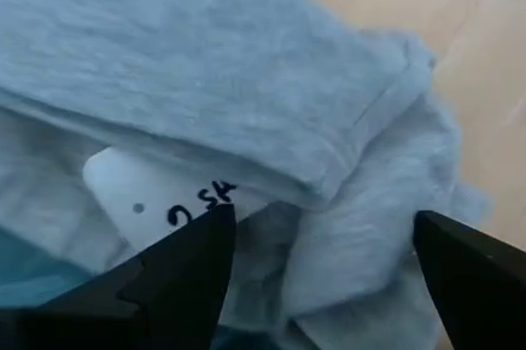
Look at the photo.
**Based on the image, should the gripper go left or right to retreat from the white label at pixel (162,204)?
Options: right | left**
right

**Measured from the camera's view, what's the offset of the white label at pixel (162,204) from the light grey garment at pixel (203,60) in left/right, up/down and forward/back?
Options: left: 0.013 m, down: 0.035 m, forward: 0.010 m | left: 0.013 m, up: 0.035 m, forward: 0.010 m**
left: 0.013 m, down: 0.035 m, forward: 0.010 m

